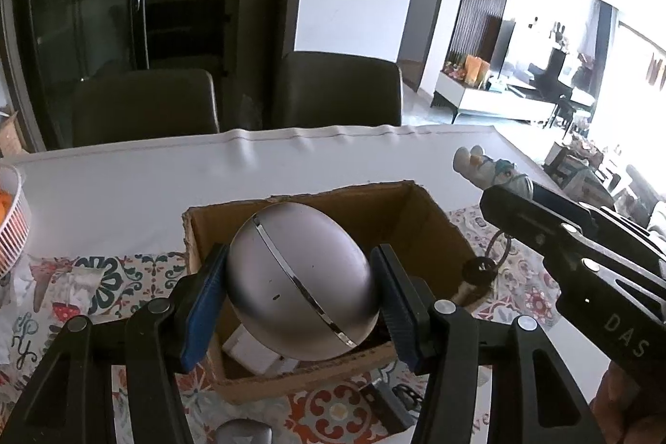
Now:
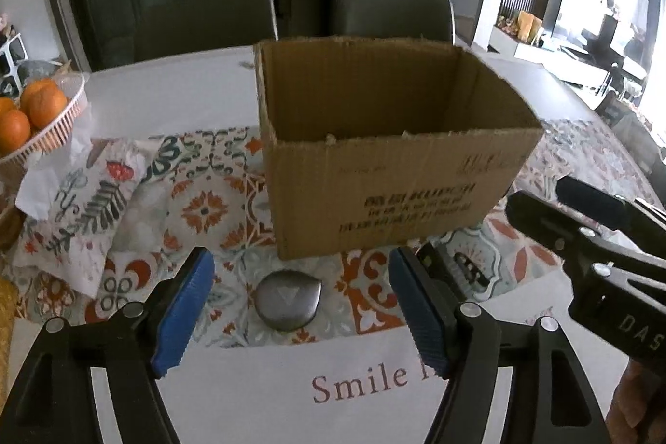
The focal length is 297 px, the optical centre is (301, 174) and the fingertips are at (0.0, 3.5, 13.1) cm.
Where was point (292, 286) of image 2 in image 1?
[246, 435]
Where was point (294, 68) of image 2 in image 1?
[226, 227]
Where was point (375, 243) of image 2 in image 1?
[319, 382]
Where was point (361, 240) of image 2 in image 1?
[306, 380]
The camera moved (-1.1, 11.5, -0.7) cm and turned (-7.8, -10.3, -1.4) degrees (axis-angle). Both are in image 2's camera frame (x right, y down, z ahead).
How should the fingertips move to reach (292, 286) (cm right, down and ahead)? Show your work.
In image 1: (246, 435)
Lens distortion: too large to triangulate
Estimated depth ≈ 23.0 cm
Right of the camera ≈ -0.7 cm
Down from the camera ≈ 9.1 cm
Offset = (right, down, depth) - fingertips = (-0.7, 9.1, 23.0) - (0.0, 3.5, 13.1) = (-0.7, 5.6, 9.9) cm
If I closed now, would that point be between the fingertips? no
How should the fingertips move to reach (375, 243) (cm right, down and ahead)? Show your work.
In image 1: (319, 382)
Lens distortion: too large to triangulate
Estimated depth ≈ 27.4 cm
Right of the camera ≈ 7.1 cm
Down from the camera ≈ 6.6 cm
Offset = (right, down, depth) - fingertips = (7.1, 6.6, 27.4) - (0.0, 3.5, 13.1) = (7.1, 3.1, 14.3) cm
If I closed now, would that point be between the fingertips? no
